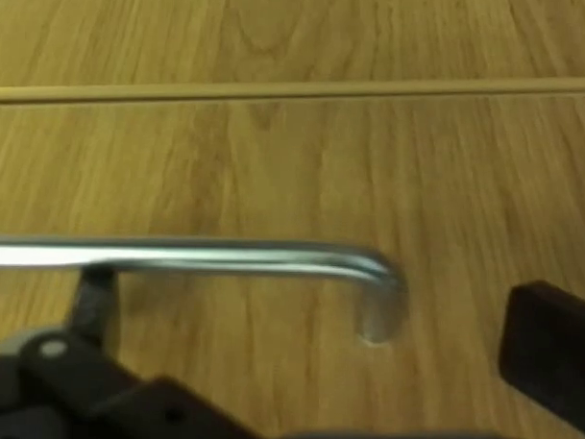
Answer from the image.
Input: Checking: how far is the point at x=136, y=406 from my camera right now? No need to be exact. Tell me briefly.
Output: Somewhere near 0.09 meters.
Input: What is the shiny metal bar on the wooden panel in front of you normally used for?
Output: Pulling a drawer or door open
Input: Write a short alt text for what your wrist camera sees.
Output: A robot gripper near a shiny metal bar handle on a wood-grain panel.
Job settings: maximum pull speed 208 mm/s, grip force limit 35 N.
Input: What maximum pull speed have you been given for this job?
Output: 208 mm/s
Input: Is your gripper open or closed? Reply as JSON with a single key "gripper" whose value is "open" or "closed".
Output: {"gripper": "open"}
